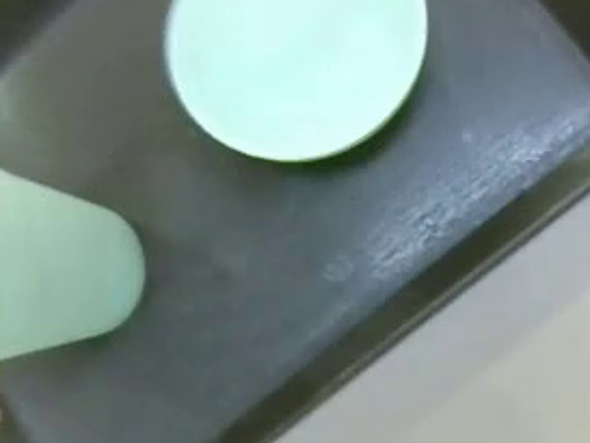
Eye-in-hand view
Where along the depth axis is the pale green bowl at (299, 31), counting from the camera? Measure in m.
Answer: 0.340 meters
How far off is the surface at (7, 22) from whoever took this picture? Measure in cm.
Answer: 42.8 centimeters
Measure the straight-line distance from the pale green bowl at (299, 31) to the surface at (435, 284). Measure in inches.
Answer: 5.1 inches
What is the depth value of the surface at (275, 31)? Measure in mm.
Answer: 343 millimeters
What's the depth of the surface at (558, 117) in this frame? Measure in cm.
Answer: 35.7 centimeters
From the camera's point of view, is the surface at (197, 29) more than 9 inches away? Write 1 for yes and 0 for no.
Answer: 1
